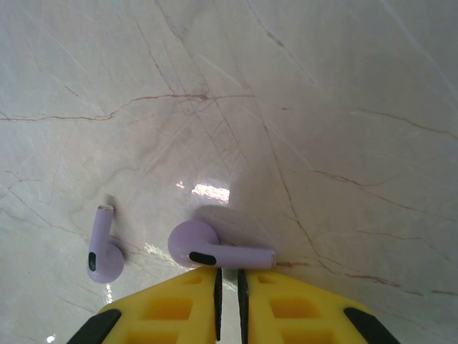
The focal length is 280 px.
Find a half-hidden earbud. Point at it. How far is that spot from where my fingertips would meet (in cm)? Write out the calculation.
Where the fingertips would meet: pixel (230, 279), depth: about 9.3 cm
Half-hidden earbud: pixel (105, 259), depth: about 10.6 cm
Ahead = object depth - fingertip depth = 10.6 - 9.3 = 1.3 cm
Right of the fingertips: about -4.7 cm
Down from the fingertips: about -0.2 cm
Straight-line distance = sqrt(ahead^2 + right^2 + down^2) = sqrt(1.3^2 + (-4.7)^2 + (-0.2)^2) = 4.9 cm
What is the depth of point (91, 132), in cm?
10.0
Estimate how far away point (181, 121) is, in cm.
8.2
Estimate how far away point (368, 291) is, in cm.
7.5
